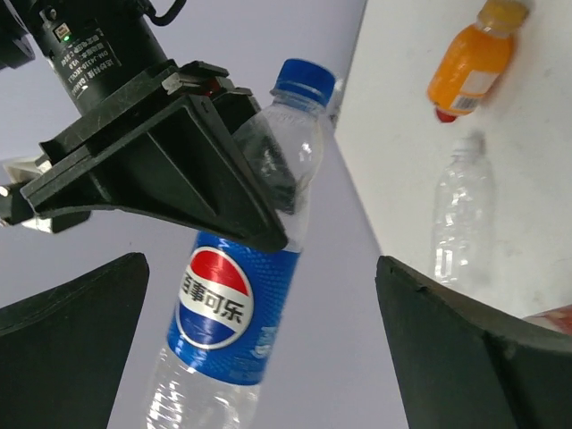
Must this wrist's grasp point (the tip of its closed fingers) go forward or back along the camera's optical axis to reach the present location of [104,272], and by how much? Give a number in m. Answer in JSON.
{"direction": "back", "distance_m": 0.032}

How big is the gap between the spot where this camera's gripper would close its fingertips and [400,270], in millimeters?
53

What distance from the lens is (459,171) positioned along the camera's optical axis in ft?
1.662

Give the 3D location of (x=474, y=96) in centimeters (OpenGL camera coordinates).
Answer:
(21.7, 13.5, -45.0)

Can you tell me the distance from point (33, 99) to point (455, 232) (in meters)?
0.869

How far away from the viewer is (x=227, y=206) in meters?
0.176

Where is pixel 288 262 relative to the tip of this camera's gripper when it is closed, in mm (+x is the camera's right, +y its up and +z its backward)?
(11, -5, -46)

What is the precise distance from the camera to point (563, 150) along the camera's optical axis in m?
0.390

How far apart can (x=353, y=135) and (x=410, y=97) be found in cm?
26.8

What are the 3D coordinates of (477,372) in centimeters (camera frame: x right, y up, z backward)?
(3.7, -3.1, -7.6)

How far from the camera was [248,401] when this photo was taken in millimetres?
208

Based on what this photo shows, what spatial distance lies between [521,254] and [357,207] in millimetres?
480

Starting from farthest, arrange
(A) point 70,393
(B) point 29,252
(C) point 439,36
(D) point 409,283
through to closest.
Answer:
(B) point 29,252, (C) point 439,36, (D) point 409,283, (A) point 70,393

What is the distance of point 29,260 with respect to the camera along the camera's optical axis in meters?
0.778

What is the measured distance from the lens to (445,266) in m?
0.528

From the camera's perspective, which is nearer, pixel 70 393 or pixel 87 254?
pixel 70 393

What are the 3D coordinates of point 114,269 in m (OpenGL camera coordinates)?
(-0.055, -0.018, -0.121)

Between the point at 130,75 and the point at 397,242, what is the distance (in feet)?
2.217

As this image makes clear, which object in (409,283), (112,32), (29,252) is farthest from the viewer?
(29,252)

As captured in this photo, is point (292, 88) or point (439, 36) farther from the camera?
point (439, 36)

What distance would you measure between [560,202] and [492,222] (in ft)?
0.353

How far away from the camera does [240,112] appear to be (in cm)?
23.0

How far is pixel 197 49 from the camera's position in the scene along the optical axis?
31.93 inches

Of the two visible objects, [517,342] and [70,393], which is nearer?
[517,342]

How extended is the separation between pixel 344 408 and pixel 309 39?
755 millimetres

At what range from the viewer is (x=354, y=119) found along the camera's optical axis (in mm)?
883

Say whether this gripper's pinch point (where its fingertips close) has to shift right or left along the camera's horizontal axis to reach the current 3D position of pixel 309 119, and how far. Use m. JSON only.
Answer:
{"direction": "right", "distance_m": 0.021}
